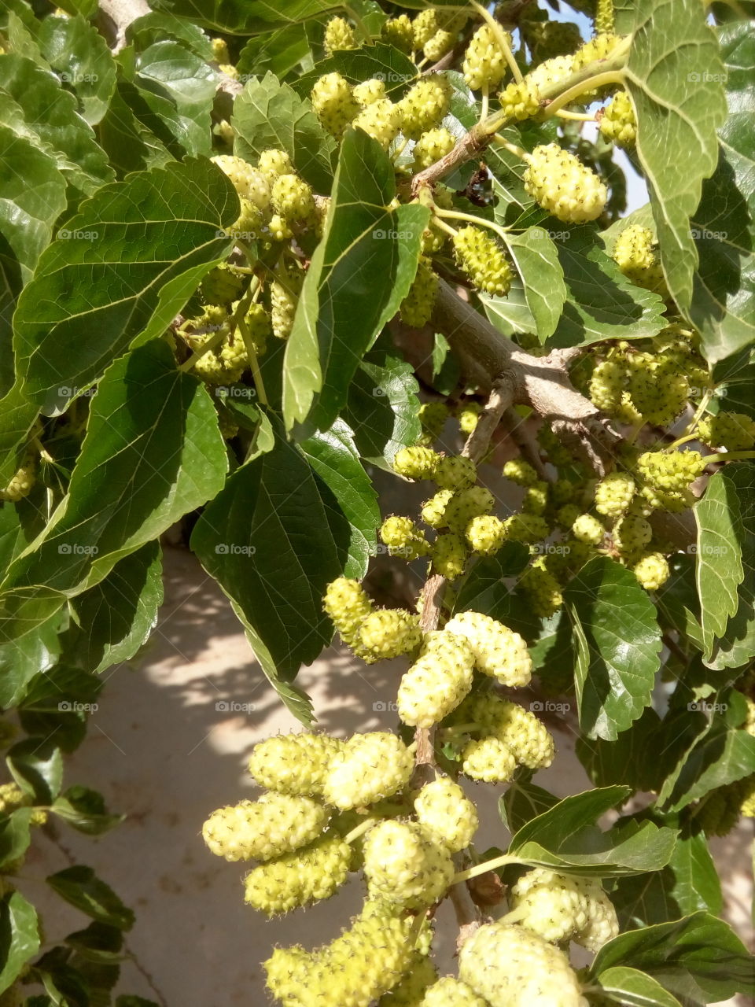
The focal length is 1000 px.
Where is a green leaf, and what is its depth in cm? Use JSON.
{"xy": [349, 283], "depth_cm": 19.6}
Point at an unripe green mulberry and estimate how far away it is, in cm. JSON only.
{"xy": [264, 827], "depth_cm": 19.5}
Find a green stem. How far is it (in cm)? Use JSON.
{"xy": [485, 867], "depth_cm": 20.6}
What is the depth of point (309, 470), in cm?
25.6
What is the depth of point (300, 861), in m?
0.197
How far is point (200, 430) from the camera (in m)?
0.229
